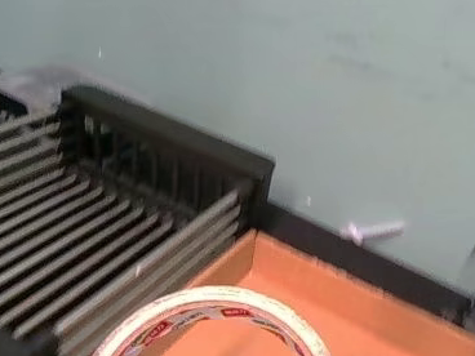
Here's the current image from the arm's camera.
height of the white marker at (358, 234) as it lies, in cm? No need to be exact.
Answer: Approximately 3 centimetres
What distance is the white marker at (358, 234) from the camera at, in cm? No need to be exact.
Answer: Approximately 49 centimetres
